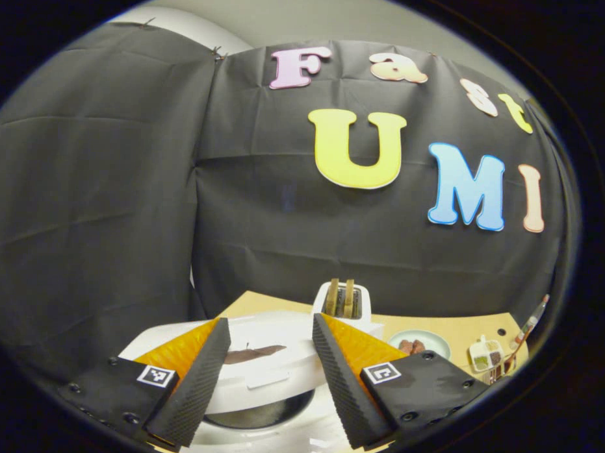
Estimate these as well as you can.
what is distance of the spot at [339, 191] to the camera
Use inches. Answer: 27.7 inches
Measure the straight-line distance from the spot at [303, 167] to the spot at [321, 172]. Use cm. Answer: 7.3 centimetres
